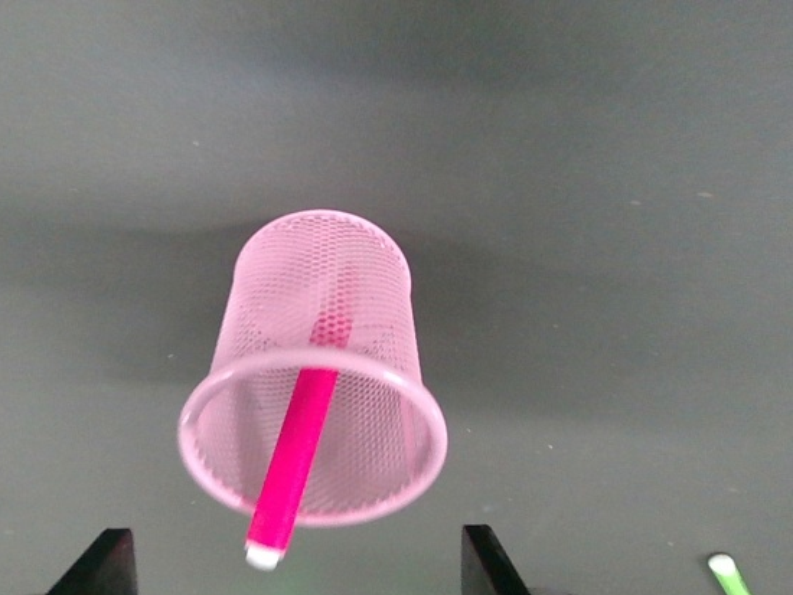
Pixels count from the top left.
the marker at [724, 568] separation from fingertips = 0.398 meters
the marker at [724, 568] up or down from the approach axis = down
